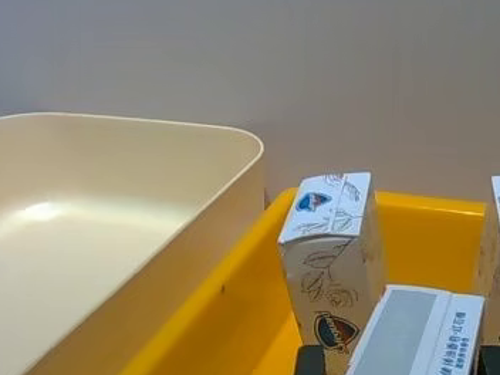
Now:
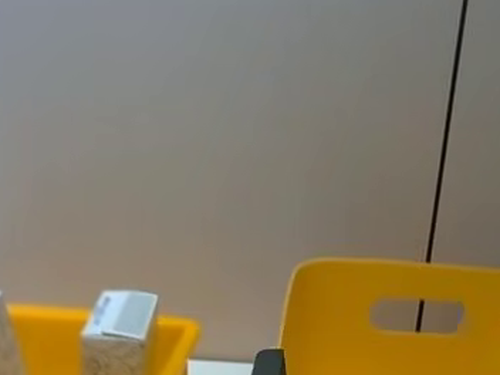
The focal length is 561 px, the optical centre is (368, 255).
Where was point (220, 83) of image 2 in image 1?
out of view
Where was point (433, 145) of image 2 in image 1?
out of view
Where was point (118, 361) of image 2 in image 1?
out of view
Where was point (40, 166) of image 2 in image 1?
[377, 16]
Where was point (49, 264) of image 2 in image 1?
[376, 143]
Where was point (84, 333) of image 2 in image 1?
out of view
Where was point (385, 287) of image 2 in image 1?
out of view
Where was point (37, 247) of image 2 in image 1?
[365, 122]
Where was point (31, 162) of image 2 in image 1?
[367, 10]
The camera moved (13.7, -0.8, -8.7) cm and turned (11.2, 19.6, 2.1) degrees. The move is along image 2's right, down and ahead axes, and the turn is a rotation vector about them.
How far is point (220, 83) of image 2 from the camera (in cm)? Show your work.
In image 1: out of view, so can't triangulate
Depth by eye ≈ 41.3 cm
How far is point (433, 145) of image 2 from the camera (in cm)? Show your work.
In image 1: out of view, so can't triangulate
Depth by eye ≈ 43.9 cm
